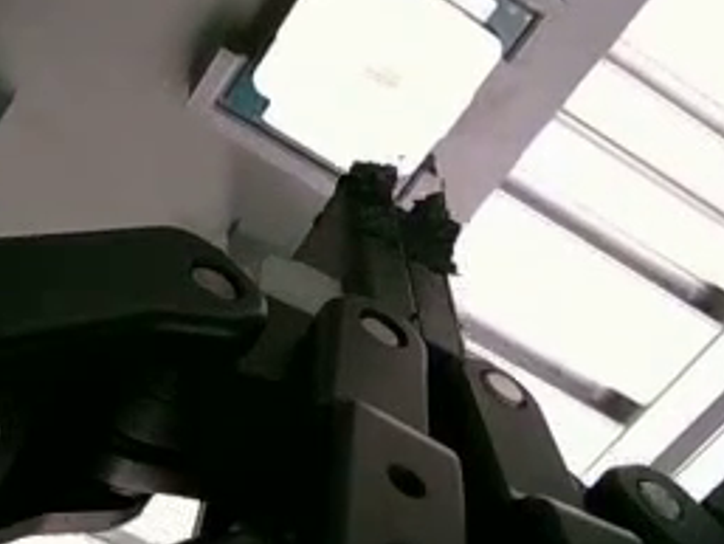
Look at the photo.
Taking depth into account, what's the distance between the spot at x=46, y=195 and the cpu at x=381, y=57? No need to be exact.
9 cm
Compared to the cpu at x=381, y=57, how much farther from the lens is the spot at x=705, y=283? No need to be exact.
6 cm
Of the spot at x=418, y=345 and the spot at x=685, y=178, which one is farther from the camera?
The spot at x=685, y=178
Calculate the distance from the spot at x=705, y=283 to the spot at x=159, y=193. No need to be exact.
14 cm
